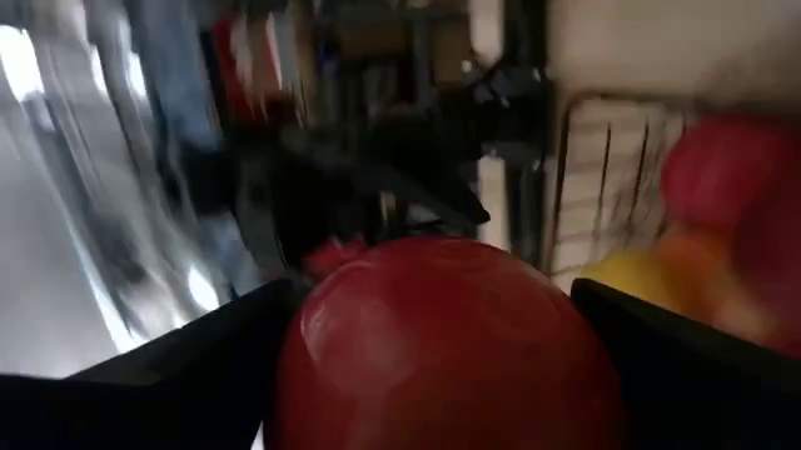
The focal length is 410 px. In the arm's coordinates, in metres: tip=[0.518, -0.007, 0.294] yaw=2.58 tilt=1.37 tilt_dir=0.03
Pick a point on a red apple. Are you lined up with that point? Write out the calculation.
Red apple: pixel (444, 344)
Going straight down, the gripper lands: right of the image
Error right in the image ≈ 0.024 m (measured parallel to the ground, though from here the point appears left of the landing spot)
Error up in the image ≈ 0.034 m
Image right, in the arm's axes = (cos(yaw), sin(yaw)) = (cos(2.58), sin(2.58)) = (-0.846, 0.533)
Image up, in the arm's axes = (-sin(yaw), cos(yaw)) = (-0.533, -0.846)
Move = error right × image right + error up × image up = 0.024 × (-0.846, 0.533) + 0.034 × (-0.533, -0.846) = (-0.038, -0.016) m
New position = tip + move = (0.518, -0.007) + (-0.038, -0.016) = (0.480, -0.023) m
Length of the move = √((-0.038)² + (-0.016)²) = 0.041 m
Lined up (within 0.02 m)? 0.041 ≥ 0.02, so no
